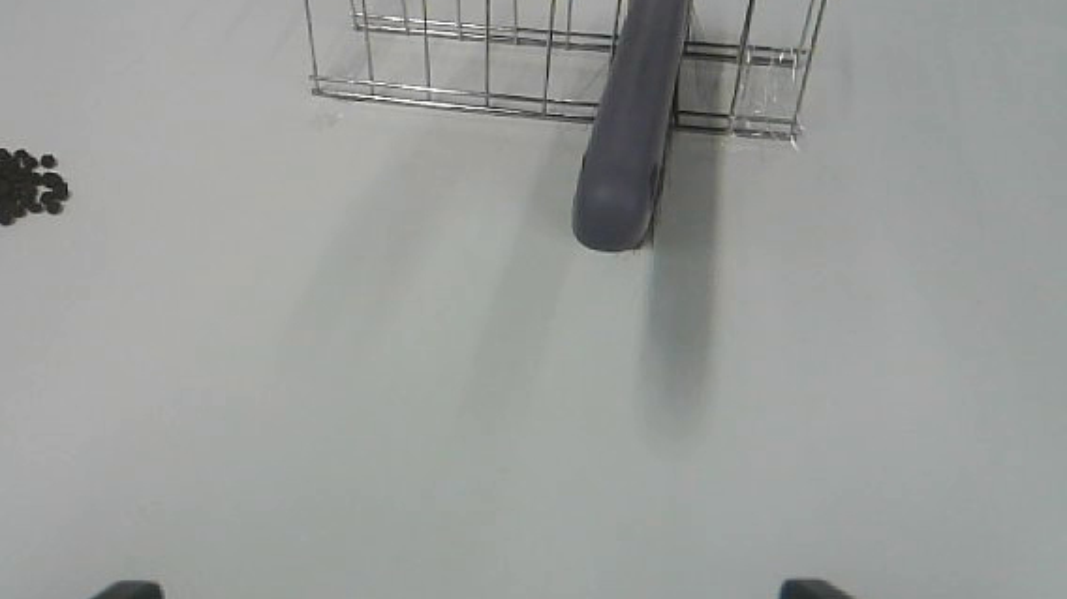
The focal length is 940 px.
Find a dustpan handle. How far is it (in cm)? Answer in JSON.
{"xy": [618, 177], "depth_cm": 32.5}
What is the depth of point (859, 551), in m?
0.380
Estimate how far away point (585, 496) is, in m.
0.399
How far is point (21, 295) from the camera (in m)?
0.485
